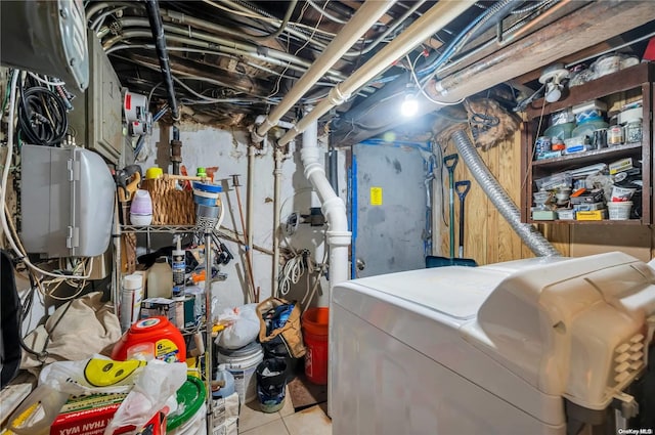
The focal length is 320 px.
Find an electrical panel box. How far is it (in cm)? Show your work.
Pixel: (99, 107)
Edges: (91, 31), (102, 157)
Span in the image = sqrt((102 - 91)^2 + (157 - 31)^2) = 126 px
Actual span: about 47.6 cm
Depth = focal length * actual span / span in the image = 320 * 47.6 / 126 = 120.9 cm
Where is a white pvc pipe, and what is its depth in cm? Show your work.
Pixel: (333, 224)
Edges: (314, 120), (331, 412)
Span in the image = sqrt((331 - 314)^2 + (412 - 120)^2) = 292 px
Actual span: about 182.3 cm
Depth = focal length * actual span / span in the image = 320 * 182.3 / 292 = 199.8 cm
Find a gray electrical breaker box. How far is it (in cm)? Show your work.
Pixel: (66, 202)
Edges: (56, 147), (75, 256)
Span in the image = sqrt((75 - 56)^2 + (256 - 147)^2) = 111 px
Actual span: about 38.0 cm
Depth = focal length * actual span / span in the image = 320 * 38.0 / 111 = 109.5 cm
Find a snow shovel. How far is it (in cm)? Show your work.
Pixel: (450, 260)
Edges: (449, 265), (452, 155)
Span in the image = sqrt((452 - 449)^2 + (265 - 155)^2) = 110 px
Actual span: about 77.6 cm
Depth = focal length * actual span / span in the image = 320 * 77.6 / 110 = 225.7 cm
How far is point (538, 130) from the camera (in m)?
1.74
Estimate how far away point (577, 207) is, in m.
1.55
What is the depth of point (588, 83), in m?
1.49
